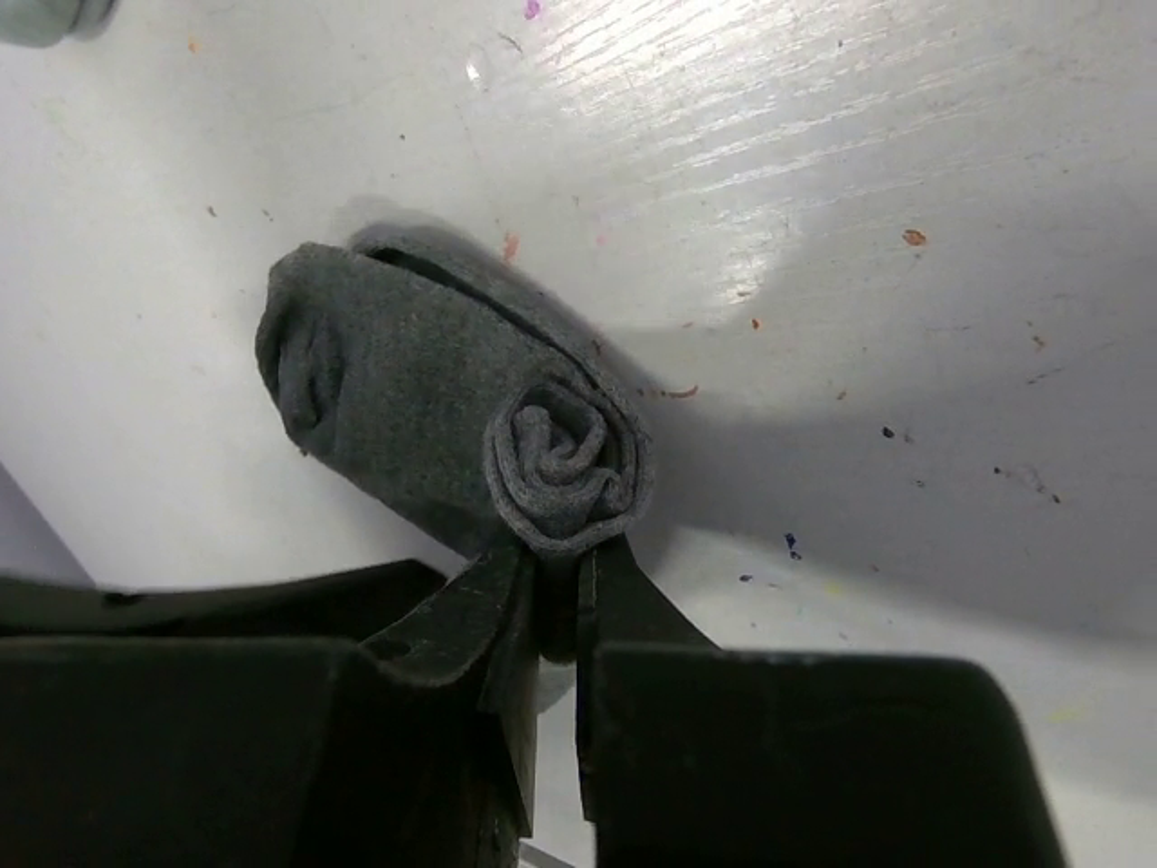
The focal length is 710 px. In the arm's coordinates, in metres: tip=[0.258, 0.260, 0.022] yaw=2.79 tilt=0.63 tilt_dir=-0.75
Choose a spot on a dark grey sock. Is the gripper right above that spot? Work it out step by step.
Dark grey sock: pixel (420, 371)
Going straight down, the gripper lands at: (602, 483)
Offset right in the image ~ -0.035 m
Offset up in the image ~ 0.026 m
Image right, in the arm's axes = (cos(yaw), sin(yaw)) = (cos(2.79), sin(2.79)) = (-0.939, 0.344)
Image up, in the arm's axes = (-sin(yaw), cos(yaw)) = (-0.344, -0.939)
Move = offset right * image right + offset up * image up = -0.035 * (-0.939, 0.344) + 0.026 * (-0.344, -0.939) = (0.024, -0.036) m
Goal = tip + move = (0.258, 0.260) + (0.024, -0.036) = (0.282, 0.224) m
Distance to move = sqrt(0.024**2 + (-0.036)**2) = 0.043 m
Lined up (within 0.02 m)? 0.043 >= 0.02, so no
